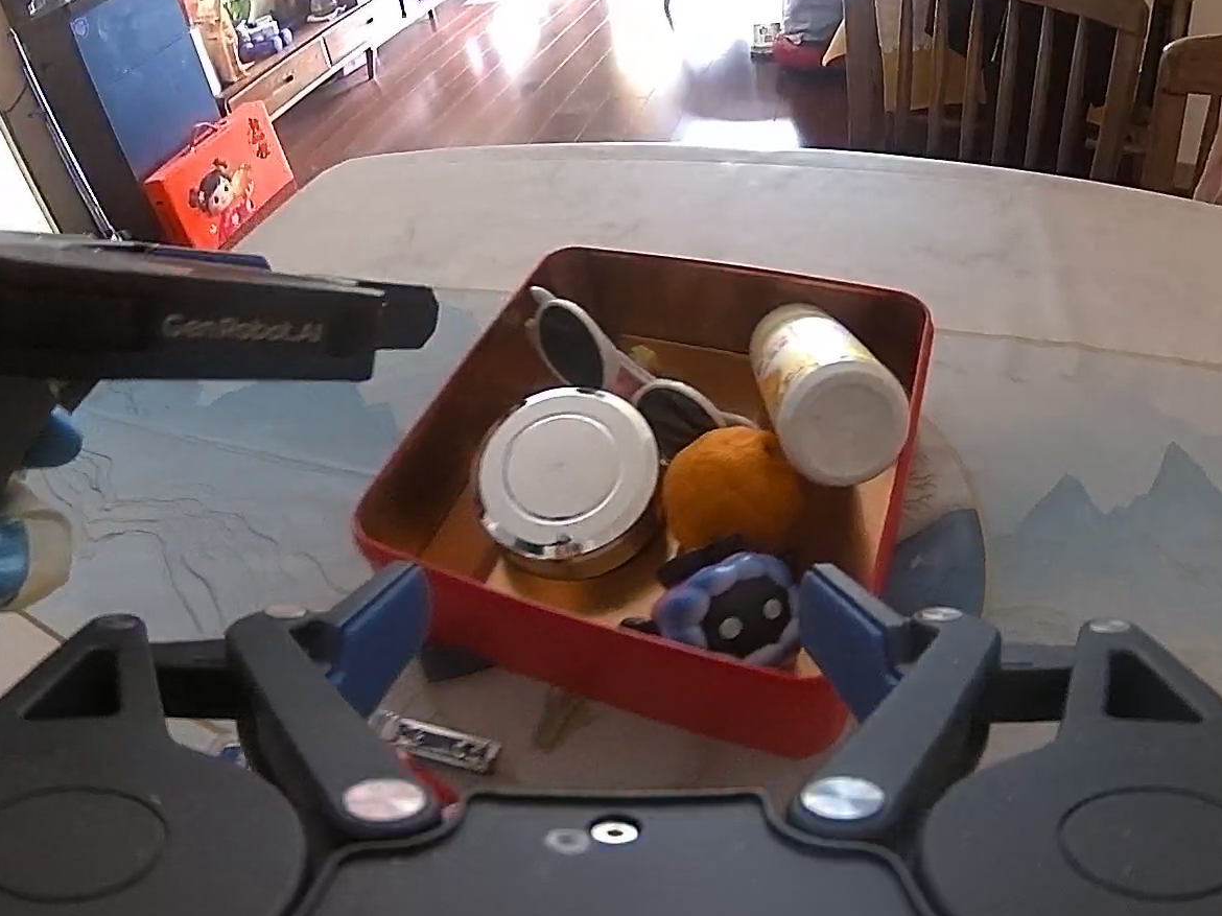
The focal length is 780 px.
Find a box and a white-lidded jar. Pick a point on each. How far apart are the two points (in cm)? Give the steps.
Box: pixel (229, 170), depth ≈ 207.3 cm
White-lidded jar: pixel (839, 405), depth ≈ 24.2 cm
Offset across the image ≈ 142.4 cm
Depth offset = 207.3 − 24.2 = 183.1 cm
Straight-line distance = √(offset across the image² + depth offset²) = √(142.4² + 183.1²) = 232.0 cm
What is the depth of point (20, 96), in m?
1.630
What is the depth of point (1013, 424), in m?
0.325
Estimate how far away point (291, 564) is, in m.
0.331
